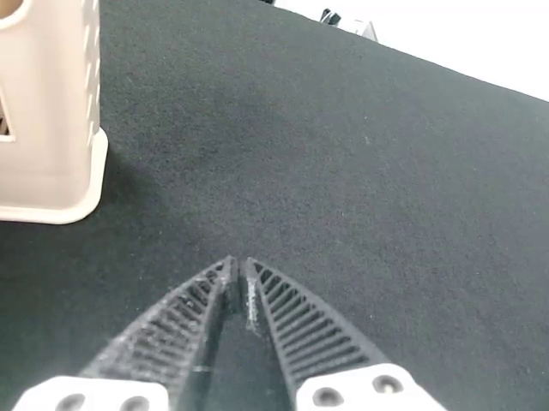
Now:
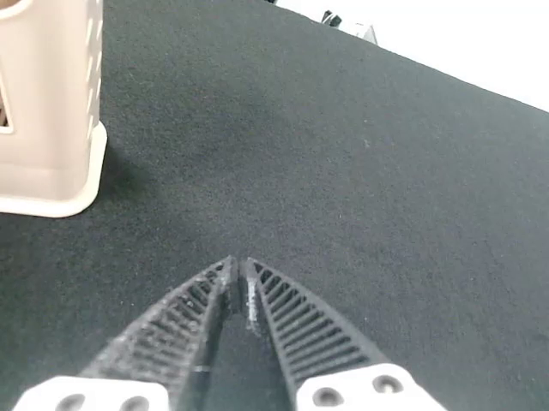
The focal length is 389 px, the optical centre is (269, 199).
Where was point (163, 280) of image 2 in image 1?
[167, 284]
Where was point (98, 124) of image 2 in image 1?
[98, 130]
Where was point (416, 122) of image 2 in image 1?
[417, 118]
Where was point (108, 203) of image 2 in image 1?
[111, 208]
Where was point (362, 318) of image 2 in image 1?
[367, 316]
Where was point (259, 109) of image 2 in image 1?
[259, 109]
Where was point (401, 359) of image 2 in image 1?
[408, 356]
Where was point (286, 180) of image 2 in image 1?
[288, 179]
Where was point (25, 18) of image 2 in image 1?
[20, 28]
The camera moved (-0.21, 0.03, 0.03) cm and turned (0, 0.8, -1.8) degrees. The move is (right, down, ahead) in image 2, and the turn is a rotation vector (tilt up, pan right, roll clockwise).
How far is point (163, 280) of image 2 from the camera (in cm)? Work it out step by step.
Match in image 1: (167, 284)
Lens distortion: small
With the camera's turn undone = (167, 284) rotated by (0, -0.8, 1.8) degrees = (159, 281)
Shift in x = 159 - 163 = -4 px, too small to triangulate
Depth by eye: about 18.3 cm
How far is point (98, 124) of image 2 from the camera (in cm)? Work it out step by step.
Match in image 1: (98, 130)
Lens distortion: small
With the camera's turn undone = (98, 130) rotated by (0, -0.8, 1.8) degrees = (94, 124)
Shift in x = 94 - 98 = -4 px, too small to triangulate
Depth by eye: about 20.9 cm
